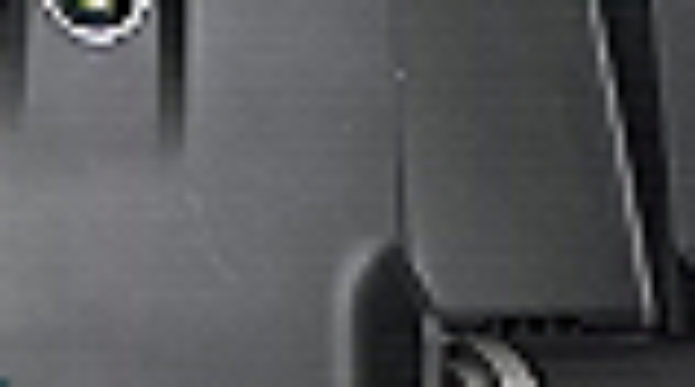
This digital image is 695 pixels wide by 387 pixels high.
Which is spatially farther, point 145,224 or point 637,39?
point 637,39

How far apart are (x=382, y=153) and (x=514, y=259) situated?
121 millimetres

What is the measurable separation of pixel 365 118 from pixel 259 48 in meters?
0.072

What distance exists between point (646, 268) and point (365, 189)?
0.217 m

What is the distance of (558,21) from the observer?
58.9 centimetres

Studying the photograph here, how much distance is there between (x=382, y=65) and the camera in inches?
18.77

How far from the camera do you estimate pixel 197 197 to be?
1.407ft

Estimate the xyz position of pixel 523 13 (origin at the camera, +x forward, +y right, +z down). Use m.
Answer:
(0.581, 0.126, -0.129)

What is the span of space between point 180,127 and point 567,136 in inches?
10.80

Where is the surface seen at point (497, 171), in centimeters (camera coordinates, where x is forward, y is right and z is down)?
(53.2, 9.9, -1.4)

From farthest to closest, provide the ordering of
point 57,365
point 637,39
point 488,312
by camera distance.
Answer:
point 637,39 → point 488,312 → point 57,365

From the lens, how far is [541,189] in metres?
0.540

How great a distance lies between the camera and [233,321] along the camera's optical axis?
0.419 metres

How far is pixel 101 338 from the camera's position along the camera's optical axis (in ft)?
1.319

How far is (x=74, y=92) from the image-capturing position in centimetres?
42.0

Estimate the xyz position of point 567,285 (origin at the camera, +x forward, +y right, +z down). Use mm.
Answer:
(523, 144, 61)

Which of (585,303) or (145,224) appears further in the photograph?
(585,303)

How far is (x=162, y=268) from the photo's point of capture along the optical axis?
0.417 m

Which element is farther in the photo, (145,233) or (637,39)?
(637,39)

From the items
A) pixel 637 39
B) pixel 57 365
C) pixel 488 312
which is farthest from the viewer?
pixel 637 39

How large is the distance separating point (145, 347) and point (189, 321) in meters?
0.026

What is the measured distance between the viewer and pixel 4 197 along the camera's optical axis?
15.83 inches

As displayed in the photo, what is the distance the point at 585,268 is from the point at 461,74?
6.05 inches
